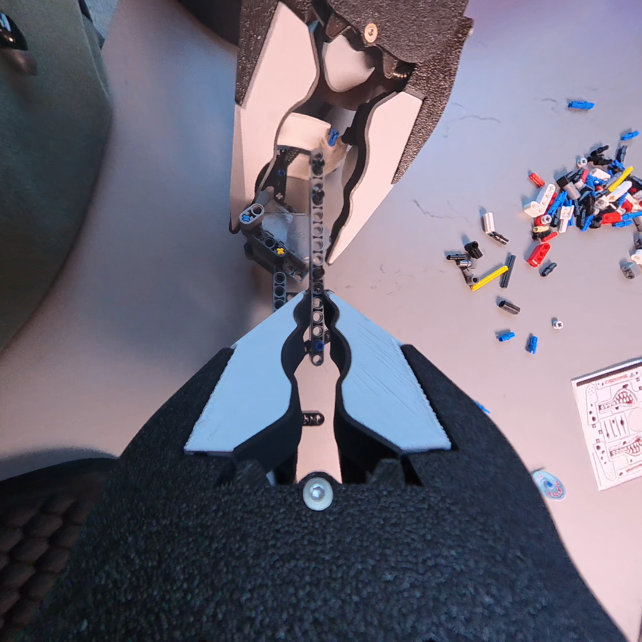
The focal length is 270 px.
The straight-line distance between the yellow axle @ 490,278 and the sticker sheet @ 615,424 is 18.8 centimeters.
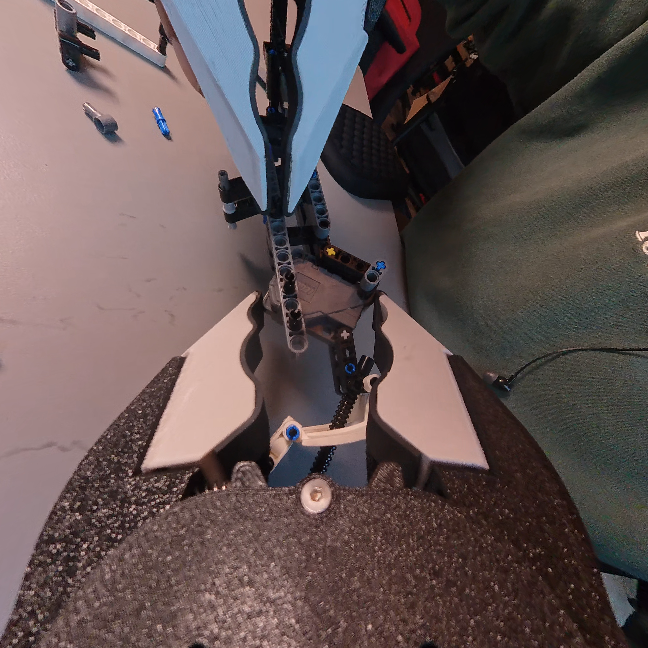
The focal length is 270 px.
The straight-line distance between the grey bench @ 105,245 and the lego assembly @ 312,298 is 10.5 centimeters.
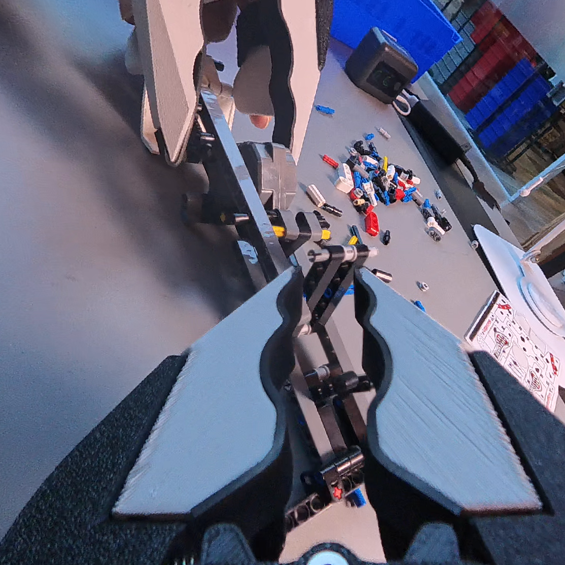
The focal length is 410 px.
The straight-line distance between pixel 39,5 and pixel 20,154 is 12.8 centimeters.
